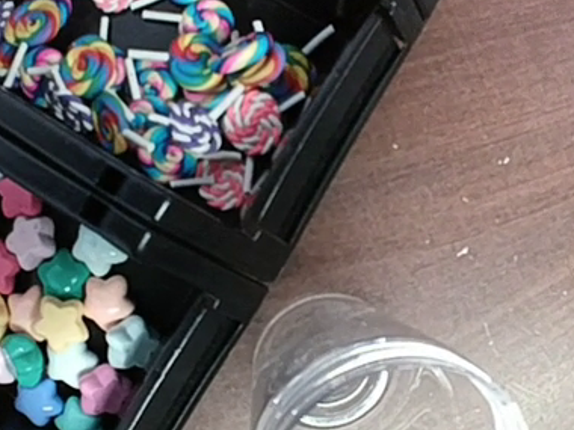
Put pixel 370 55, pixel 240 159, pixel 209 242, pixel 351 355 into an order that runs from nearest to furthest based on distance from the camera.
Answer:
pixel 351 355 → pixel 209 242 → pixel 370 55 → pixel 240 159

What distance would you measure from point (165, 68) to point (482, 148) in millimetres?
145

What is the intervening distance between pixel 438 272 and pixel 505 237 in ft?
0.121

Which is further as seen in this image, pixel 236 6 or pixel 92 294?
pixel 236 6

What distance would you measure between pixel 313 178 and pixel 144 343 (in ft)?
0.303

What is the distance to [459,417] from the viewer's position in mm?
215

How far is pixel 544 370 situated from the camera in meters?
0.218

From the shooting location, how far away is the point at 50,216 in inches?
8.00

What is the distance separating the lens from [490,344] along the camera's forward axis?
8.56 inches

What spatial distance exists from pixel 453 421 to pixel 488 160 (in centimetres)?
12.2

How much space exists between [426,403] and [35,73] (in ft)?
0.738

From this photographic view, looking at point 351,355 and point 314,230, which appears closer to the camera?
point 351,355

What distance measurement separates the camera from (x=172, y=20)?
0.687ft

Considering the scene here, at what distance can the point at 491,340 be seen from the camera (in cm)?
21.8

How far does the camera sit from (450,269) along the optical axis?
0.716 feet

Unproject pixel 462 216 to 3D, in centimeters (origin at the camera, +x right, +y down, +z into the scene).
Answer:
(7.9, 0.1, 22.0)

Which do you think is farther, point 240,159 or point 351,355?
point 240,159

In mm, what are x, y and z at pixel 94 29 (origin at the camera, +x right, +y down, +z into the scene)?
(-88, -85, 211)

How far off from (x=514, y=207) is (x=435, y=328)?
0.067 meters

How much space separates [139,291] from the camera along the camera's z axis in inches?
8.11

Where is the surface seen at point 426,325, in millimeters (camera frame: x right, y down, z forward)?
(62, 49, 216)

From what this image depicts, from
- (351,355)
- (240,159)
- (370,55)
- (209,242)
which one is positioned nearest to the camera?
(351,355)

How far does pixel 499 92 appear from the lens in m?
0.224
